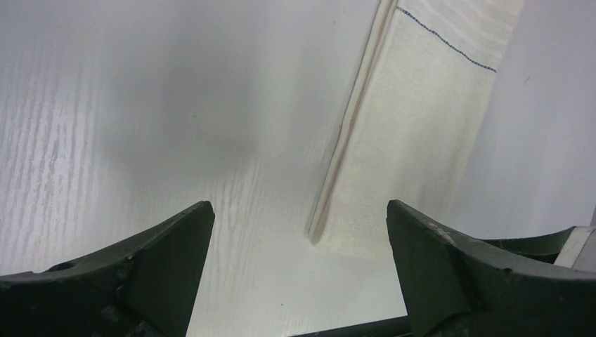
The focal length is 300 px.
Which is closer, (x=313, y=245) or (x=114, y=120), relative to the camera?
(x=114, y=120)

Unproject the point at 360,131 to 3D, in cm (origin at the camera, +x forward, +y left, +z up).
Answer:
(26.5, -5.1, 3.3)

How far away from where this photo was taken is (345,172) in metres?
0.265

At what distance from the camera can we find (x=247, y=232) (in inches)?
9.12

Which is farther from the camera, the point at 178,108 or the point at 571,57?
the point at 571,57

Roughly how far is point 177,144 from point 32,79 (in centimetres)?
7.7

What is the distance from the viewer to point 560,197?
0.498m

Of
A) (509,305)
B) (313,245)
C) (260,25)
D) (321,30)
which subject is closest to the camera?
(509,305)

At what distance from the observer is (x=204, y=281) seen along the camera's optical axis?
22.3 centimetres

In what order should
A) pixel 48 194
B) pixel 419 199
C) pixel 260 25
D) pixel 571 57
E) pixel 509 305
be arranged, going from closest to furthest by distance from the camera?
pixel 509 305
pixel 48 194
pixel 260 25
pixel 419 199
pixel 571 57

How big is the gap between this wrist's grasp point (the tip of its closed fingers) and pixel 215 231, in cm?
9.6

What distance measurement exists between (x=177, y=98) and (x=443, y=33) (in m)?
0.256

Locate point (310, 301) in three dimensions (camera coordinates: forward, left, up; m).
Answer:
(0.275, -0.007, -0.120)

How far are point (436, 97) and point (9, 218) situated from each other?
0.340 meters

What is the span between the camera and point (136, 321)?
0.080 m

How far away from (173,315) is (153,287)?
21mm

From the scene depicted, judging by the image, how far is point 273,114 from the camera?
8.84 inches

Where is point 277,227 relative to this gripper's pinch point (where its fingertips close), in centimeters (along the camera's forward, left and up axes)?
(9.5, 1.8, -2.8)

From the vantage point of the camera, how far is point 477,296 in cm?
7.3

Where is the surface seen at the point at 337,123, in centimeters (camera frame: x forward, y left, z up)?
(25.3, -2.8, 3.8)

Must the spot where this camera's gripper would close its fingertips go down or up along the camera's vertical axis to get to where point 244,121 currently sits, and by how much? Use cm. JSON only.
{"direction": "up", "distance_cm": 5.2}

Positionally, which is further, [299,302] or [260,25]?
[299,302]

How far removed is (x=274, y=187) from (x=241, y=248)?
0.174 feet

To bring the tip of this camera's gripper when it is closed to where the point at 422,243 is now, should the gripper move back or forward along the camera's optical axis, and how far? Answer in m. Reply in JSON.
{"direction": "back", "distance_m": 0.044}

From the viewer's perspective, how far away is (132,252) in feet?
0.278

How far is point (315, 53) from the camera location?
23.2cm

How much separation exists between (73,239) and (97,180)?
38 millimetres
